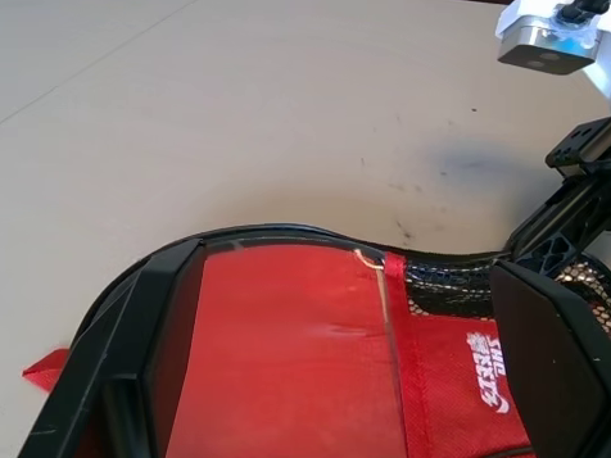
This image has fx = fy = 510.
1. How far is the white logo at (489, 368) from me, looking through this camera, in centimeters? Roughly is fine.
22cm
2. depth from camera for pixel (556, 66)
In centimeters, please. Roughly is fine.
27cm
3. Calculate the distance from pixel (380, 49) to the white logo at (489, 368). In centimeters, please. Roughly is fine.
36cm
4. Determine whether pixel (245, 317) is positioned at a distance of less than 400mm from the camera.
yes
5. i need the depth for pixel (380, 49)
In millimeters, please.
493mm
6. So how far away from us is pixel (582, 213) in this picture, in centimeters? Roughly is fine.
25cm
